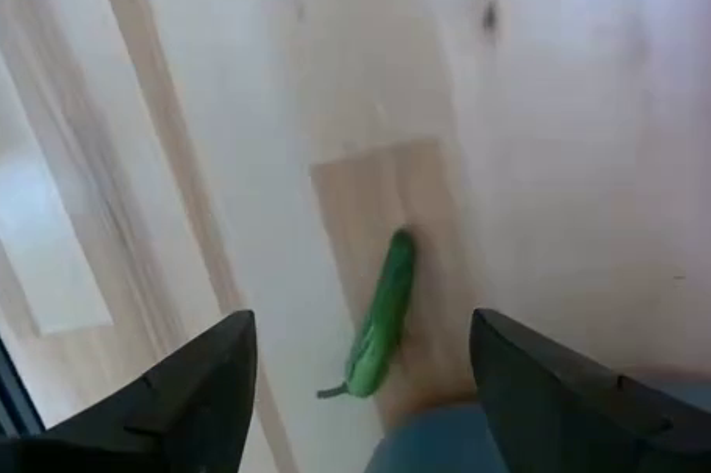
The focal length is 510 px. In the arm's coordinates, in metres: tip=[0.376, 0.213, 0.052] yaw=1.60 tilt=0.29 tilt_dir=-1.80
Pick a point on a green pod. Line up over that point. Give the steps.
Green pod: pixel (380, 317)
Going straight down, the gripper lands at: (395, 274)
Error right in the image: about -0.003 m
Error up in the image: about -0.013 m
Image right, in the arm's axes = (cos(yaw), sin(yaw)) = (cos(1.60), sin(1.60)) = (-0.029, 1.000)
Image up, in the arm's axes = (-sin(yaw), cos(yaw)) = (-1.000, -0.029)
Move = error right * image right + error up * image up = -0.003 * (-0.029, 1.000) + (-0.013) * (-1.000, -0.029) = (0.013, -0.003) m
Goal = tip + move = (0.376, 0.213) + (0.013, -0.003) = (0.389, 0.210) m
Distance to move = sqrt(0.013^2 + (-0.003)^2) = 0.013 m
Lined up to begin with (within 0.02 m)? 0.013 < 0.02, so yes
